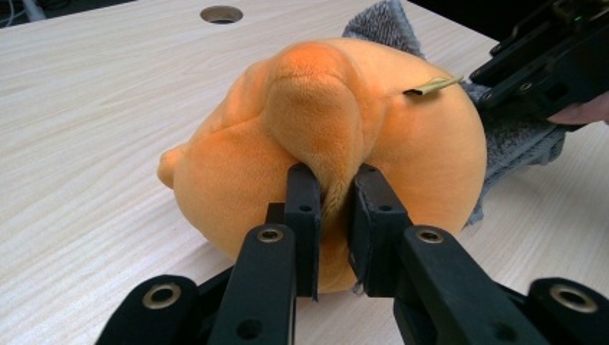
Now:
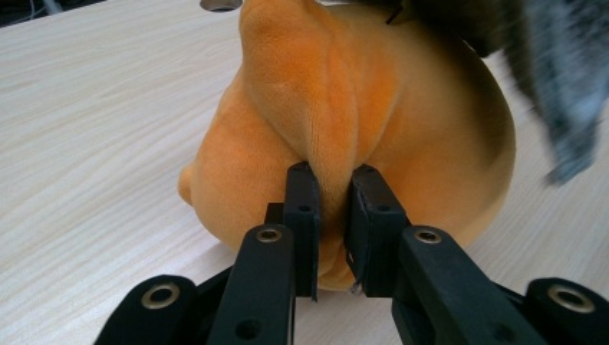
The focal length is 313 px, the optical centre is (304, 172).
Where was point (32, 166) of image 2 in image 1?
[30, 173]
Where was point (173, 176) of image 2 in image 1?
hidden
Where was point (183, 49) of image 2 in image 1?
[185, 59]
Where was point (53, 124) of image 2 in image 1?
[52, 130]
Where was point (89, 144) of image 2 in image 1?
[91, 152]
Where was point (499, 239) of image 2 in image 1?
[502, 251]
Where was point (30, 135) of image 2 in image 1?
[28, 141]
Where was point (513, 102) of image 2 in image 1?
hidden
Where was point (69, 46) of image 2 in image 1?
[67, 51]
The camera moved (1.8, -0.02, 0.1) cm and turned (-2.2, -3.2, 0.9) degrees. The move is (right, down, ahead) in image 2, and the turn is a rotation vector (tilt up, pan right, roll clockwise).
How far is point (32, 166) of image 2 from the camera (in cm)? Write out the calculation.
Same point in image 1: (30, 173)
Lens distortion: small
Without the rotation = (30, 173) rotated by (2.2, 3.2, -0.9) degrees = (59, 165)
Parallax in x = 59 − 32 = 27 px
Pixels from centre = 59 − 304 = -245 px
Depth = (focal length × move right − pixels from centre × move ahead) ÷ parallax = (313 × 1.8 − (-245) × 0.1) ÷ 27 = (563.4 − (-24.5)) ÷ 27 = 587.9 ÷ 27 = 21.8 cm
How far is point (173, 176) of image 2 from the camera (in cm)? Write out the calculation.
Same point in image 1: hidden, so can't triangulate
Depth ≈ 21.1 cm
